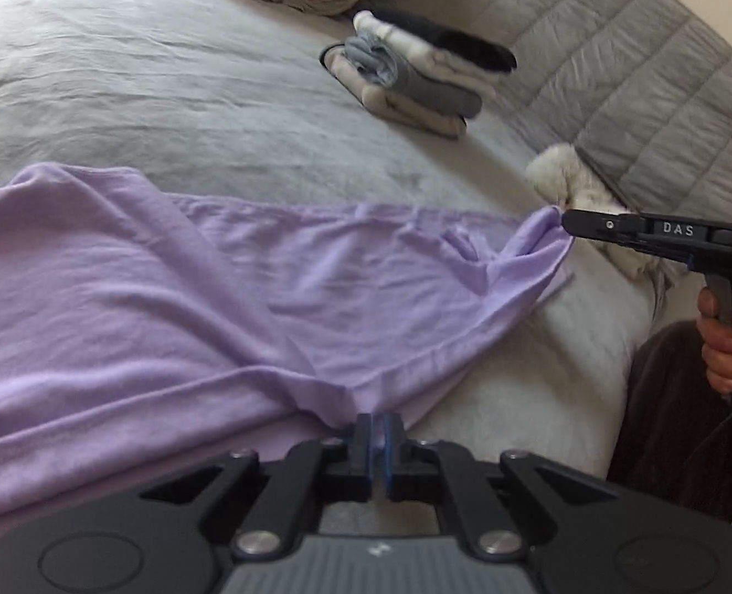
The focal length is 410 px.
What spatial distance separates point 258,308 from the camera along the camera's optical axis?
0.572 ft

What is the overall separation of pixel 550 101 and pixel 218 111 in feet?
2.688

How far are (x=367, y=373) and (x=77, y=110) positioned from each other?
27.2cm

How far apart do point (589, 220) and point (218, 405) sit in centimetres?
25.9

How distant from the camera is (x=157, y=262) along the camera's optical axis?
0.553 feet

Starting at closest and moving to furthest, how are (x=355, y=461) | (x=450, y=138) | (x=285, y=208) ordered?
(x=355, y=461)
(x=285, y=208)
(x=450, y=138)

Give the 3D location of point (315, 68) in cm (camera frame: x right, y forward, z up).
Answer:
(-7.6, 53.7, 33.7)

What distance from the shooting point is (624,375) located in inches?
13.92

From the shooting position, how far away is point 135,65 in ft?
1.015

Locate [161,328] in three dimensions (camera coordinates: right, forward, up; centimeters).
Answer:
(-8.1, 14.8, -1.2)

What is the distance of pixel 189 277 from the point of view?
171mm

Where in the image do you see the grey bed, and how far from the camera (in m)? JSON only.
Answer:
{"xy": [163, 80], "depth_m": 0.311}

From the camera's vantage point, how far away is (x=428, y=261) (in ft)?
0.948

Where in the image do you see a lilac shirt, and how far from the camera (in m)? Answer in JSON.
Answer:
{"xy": [174, 289], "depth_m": 0.163}

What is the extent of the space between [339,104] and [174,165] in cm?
29.4

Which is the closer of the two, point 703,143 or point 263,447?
point 263,447

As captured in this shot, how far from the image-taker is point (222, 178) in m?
0.246

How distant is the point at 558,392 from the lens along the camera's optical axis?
27.1 centimetres

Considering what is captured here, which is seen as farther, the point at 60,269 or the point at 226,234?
the point at 226,234
